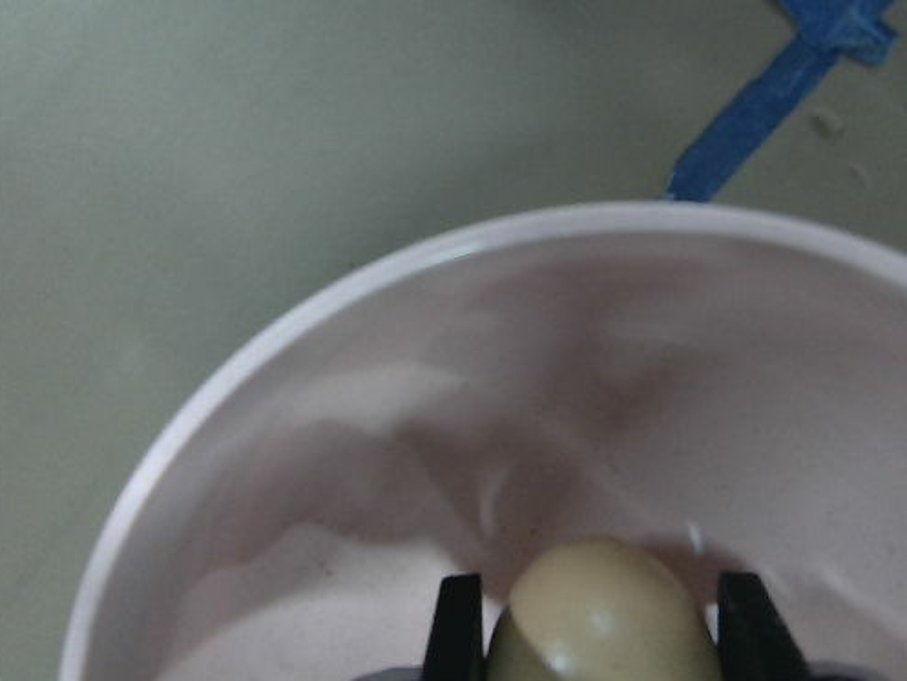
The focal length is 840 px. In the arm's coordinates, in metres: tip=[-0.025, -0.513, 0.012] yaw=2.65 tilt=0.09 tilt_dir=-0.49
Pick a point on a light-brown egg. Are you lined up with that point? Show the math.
Light-brown egg: pixel (604, 660)
Where the gripper would land: (597, 627)
Offset right in the picture ≈ 0.001 m
Offset up in the picture ≈ 0.009 m (measured in the arm's xy plane; from this camera angle, the point appears below the landing spot)
Picture right, in the arm's axes = (cos(yaw), sin(yaw)) = (cos(2.65), sin(2.65)) = (-0.882, 0.472)
Picture up, in the arm's axes = (-sin(yaw), cos(yaw)) = (-0.472, -0.882)
Move = offset right × picture right + offset up × picture up = 0.001 × (-0.882, 0.472) + 0.009 × (-0.472, -0.882) = (-0.005, -0.007) m
Goal = tip + move = (-0.025, -0.513) + (-0.005, -0.007) = (-0.030, -0.520) m
Length of the move = √((-0.005)² + (-0.007)²) = 0.009 m
Lined up (within 0.02 m)? 0.009 < 0.02, so yes
